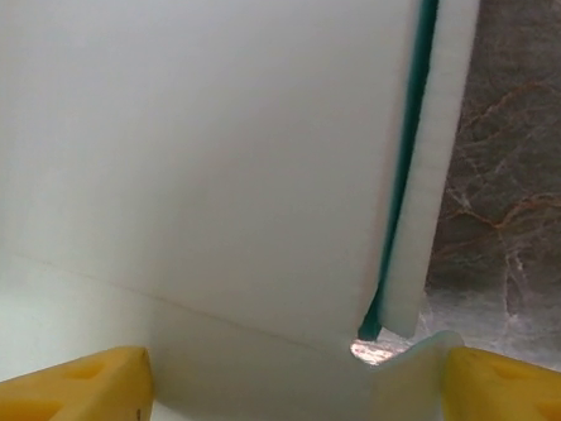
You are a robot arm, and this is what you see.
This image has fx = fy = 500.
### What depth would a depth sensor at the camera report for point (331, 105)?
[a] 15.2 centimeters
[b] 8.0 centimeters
b

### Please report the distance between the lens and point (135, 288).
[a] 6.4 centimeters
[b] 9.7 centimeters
b

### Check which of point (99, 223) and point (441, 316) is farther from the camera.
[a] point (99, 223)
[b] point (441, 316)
b

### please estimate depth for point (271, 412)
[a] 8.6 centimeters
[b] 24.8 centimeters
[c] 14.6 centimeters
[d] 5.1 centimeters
a

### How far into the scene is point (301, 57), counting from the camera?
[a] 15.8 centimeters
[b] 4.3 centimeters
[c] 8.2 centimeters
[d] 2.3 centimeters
c

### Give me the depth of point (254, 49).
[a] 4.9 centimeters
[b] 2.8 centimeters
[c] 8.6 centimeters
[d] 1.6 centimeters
c

